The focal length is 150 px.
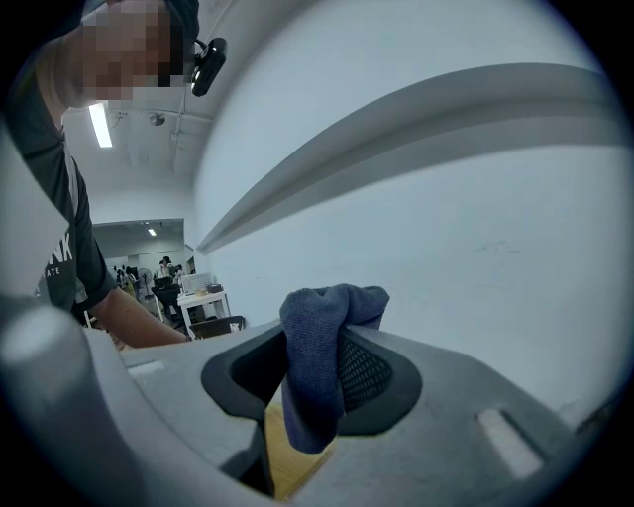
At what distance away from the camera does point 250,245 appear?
1091 millimetres

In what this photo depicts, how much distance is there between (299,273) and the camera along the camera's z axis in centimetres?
75.8

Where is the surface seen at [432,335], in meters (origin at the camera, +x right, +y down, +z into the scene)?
(0.385, 0.276, 0.377)

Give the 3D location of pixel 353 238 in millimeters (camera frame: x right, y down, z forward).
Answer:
(143, -48, 545)

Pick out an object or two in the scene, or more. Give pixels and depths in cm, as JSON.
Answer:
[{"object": "soft cloth", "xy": [317, 371], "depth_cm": 7.8}]

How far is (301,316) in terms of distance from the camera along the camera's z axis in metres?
0.080

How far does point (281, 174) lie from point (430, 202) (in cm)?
57.4

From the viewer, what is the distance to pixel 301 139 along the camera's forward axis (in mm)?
433

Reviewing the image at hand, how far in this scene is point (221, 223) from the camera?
1.164m

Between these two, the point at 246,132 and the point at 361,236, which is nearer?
the point at 361,236

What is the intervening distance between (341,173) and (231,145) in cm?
90.1

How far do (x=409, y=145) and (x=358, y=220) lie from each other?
1.006 ft

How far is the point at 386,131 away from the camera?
0.388 metres

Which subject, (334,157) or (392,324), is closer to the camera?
(392,324)

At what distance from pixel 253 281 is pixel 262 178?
0.810 meters

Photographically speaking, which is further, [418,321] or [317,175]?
[317,175]

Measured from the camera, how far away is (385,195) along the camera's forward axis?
1.464 ft

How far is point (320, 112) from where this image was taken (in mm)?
370
